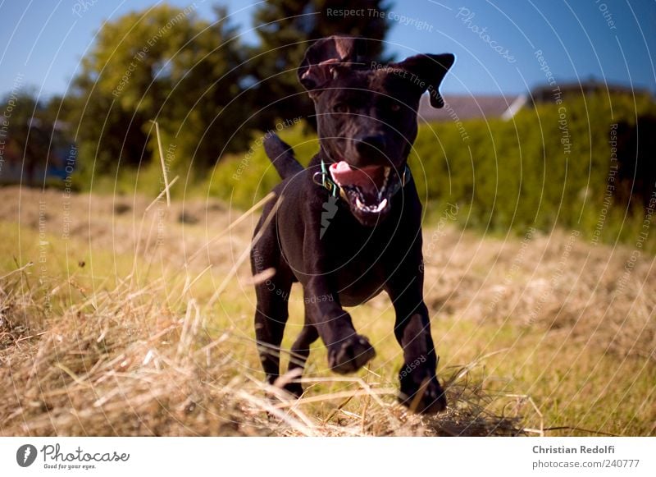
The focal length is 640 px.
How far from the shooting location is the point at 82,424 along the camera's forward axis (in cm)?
289

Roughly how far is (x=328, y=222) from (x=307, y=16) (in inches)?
242

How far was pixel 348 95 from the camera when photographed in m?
2.91

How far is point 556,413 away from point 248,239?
6125mm

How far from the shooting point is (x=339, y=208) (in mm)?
2984

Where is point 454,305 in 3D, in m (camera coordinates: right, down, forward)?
(1.39, 0.73, 7.05)

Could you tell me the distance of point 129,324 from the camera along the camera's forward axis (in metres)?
3.12

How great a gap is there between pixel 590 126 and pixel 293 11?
521 centimetres

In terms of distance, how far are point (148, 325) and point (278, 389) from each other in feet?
2.37

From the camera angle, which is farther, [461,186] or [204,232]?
[461,186]

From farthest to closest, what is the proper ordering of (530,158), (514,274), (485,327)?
(530,158) → (514,274) → (485,327)

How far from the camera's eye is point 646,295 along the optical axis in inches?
261

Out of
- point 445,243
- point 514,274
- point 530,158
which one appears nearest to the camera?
point 514,274

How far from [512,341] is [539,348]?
278 millimetres

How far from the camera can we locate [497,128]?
11.7m

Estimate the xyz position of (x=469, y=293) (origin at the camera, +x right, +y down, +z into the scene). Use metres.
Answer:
(1.61, 0.63, 7.30)

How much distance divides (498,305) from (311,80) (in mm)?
4540

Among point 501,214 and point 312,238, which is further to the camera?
point 501,214

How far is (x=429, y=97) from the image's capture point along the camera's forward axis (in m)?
3.33

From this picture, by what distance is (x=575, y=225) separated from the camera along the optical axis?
33.1 ft

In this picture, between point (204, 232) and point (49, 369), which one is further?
point (204, 232)

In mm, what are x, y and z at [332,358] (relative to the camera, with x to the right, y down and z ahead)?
(17, 465, 2488)

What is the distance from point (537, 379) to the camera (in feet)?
15.7
